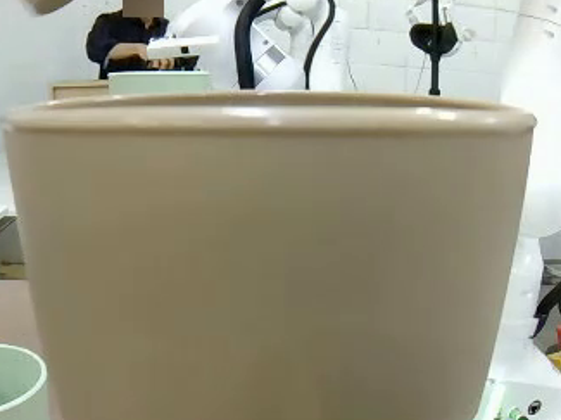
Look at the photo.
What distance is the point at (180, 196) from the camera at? 2.5 inches.
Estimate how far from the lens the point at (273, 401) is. 2.8 inches.
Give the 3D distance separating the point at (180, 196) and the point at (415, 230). 1.0 inches.
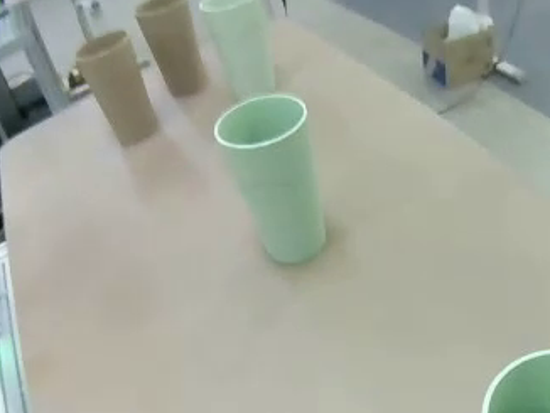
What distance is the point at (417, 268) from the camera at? 23.5 inches.
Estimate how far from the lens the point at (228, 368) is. 22.0 inches.
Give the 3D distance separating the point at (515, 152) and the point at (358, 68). 55.1 inches.
